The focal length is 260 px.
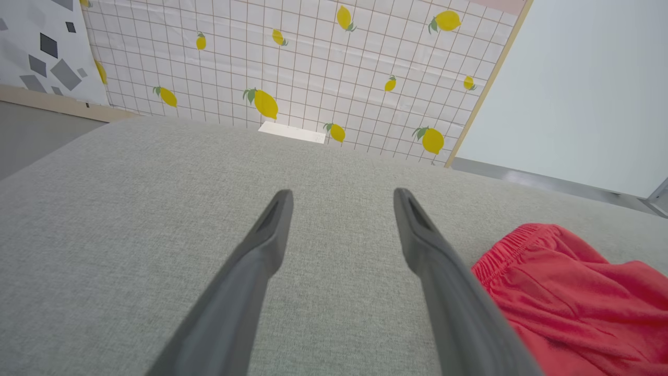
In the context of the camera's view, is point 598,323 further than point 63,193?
No

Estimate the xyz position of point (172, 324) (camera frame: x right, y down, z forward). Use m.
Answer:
(-0.100, 0.091, 0.153)

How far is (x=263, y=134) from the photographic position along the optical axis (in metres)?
0.396

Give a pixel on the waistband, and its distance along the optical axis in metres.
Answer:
[507,256], 0.201 metres

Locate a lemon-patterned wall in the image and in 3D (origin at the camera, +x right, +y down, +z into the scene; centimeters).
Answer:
(313, 62), at (-6.1, -35.3, 78.1)

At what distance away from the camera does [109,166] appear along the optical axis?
263 millimetres

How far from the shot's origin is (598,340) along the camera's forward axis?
0.532 ft

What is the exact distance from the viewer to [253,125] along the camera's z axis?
0.915 m

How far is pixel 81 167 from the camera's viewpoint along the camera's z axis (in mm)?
257

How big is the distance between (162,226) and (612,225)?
0.575 meters

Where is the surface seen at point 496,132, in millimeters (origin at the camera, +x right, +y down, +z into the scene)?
(681, -187, 1055)

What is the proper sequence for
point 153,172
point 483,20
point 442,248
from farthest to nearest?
point 483,20, point 153,172, point 442,248

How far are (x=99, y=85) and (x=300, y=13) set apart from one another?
76.9cm

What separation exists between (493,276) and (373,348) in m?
0.109

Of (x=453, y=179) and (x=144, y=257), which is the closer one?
(x=144, y=257)

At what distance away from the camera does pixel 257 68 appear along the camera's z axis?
80.2 centimetres

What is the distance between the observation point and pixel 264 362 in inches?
5.76

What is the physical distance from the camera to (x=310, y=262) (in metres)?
0.204

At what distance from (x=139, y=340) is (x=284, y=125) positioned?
819 mm
